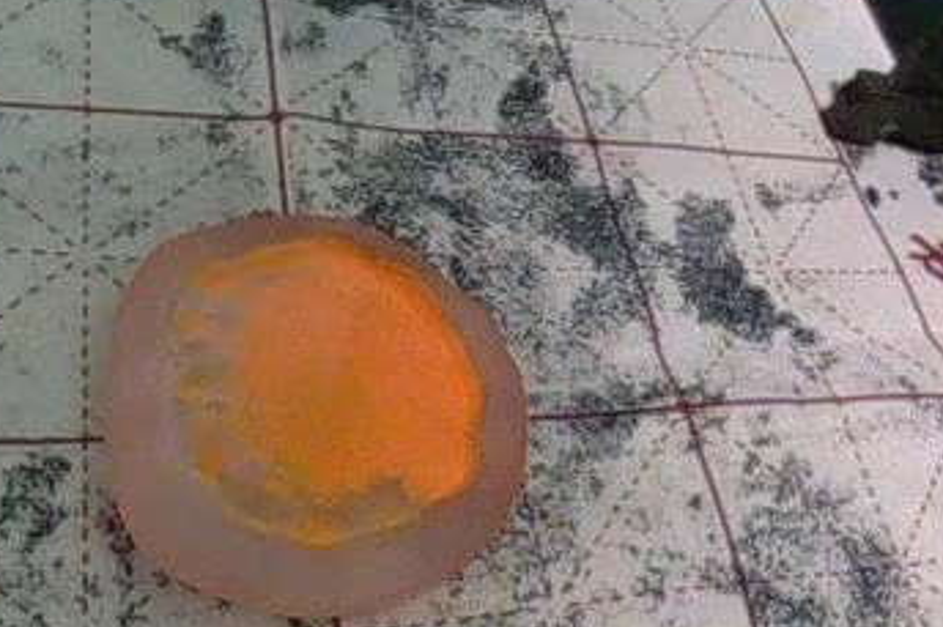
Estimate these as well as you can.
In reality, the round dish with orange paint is 9.3 cm wide.
